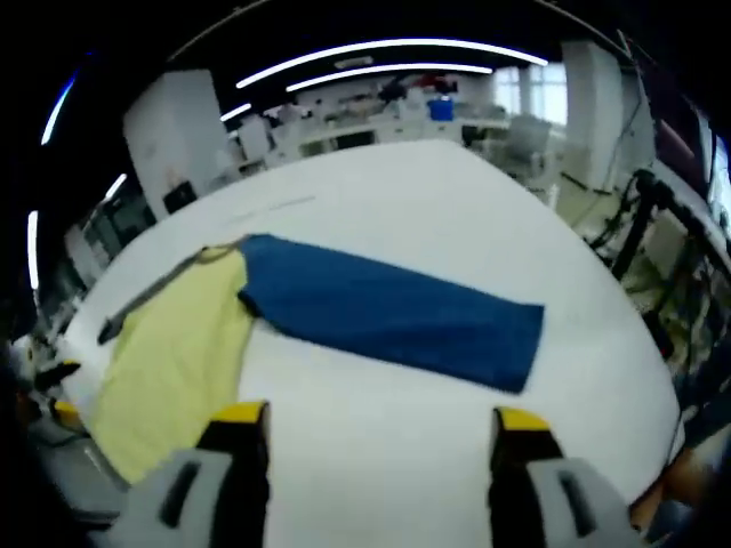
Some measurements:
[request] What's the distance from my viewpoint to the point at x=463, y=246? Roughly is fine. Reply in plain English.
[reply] The point at x=463, y=246 sits 26 cm from the camera.
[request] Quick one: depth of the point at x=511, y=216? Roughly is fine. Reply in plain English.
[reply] The point at x=511, y=216 appears at a camera distance of 29 cm.
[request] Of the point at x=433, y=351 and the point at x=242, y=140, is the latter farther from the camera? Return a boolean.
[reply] True
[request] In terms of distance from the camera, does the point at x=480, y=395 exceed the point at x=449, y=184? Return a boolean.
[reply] False
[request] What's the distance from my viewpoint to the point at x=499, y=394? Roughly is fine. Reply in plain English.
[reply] The point at x=499, y=394 sits 14 cm from the camera.
